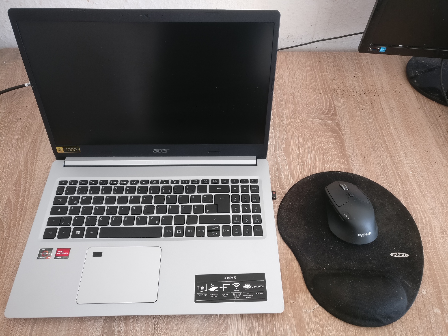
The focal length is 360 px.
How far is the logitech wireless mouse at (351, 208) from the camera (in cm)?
55.7
